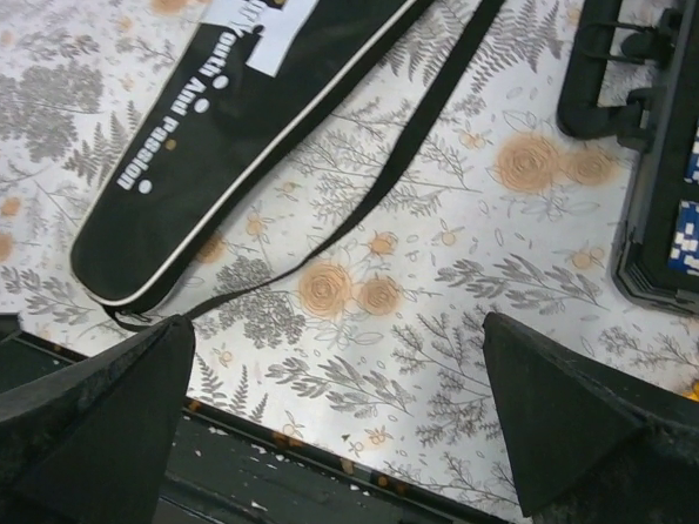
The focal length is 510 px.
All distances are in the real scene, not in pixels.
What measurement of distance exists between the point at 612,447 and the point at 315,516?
0.308 metres

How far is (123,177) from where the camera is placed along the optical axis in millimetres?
402

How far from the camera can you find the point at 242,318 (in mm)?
388

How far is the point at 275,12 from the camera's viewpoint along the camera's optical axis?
0.406m

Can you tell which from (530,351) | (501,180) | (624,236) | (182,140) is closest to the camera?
(530,351)

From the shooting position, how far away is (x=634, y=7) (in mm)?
355

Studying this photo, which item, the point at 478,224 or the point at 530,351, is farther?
the point at 478,224

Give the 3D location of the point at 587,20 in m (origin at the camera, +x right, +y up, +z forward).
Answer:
(0.168, 0.170, 0.359)

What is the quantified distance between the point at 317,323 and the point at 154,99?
0.258 m

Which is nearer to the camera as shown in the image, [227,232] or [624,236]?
[624,236]

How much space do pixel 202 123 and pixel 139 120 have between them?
100 millimetres

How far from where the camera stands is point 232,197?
37.9cm

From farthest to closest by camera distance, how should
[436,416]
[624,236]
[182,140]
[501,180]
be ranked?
1. [182,140]
2. [501,180]
3. [436,416]
4. [624,236]

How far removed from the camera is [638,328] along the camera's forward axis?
32.4 cm

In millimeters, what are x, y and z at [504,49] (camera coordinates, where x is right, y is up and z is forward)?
(117, 161, 386)

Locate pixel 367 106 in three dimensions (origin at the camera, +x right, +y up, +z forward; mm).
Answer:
(14, 123, 402)

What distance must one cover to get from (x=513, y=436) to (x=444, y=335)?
0.748ft

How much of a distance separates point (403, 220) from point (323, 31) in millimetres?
160

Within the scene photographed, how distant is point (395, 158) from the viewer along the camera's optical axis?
0.386 metres

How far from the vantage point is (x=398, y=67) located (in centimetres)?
40.3

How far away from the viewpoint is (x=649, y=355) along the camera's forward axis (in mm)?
320

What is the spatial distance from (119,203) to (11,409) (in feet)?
1.147

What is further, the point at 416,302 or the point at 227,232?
the point at 227,232
